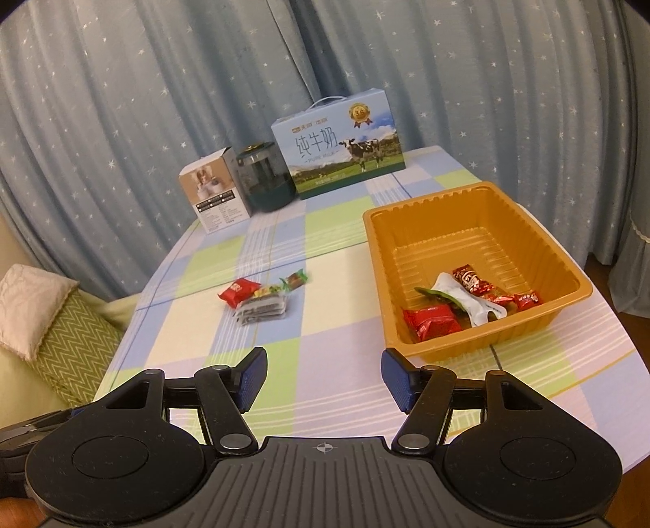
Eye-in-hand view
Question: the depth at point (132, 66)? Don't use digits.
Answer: Sixty-four centimetres.

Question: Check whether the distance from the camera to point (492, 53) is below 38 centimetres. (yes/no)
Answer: No.

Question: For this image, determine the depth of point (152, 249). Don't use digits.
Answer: One hundred eight centimetres.

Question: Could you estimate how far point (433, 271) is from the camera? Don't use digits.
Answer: Forty centimetres.

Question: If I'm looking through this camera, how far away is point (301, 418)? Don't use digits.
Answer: Thirty centimetres.

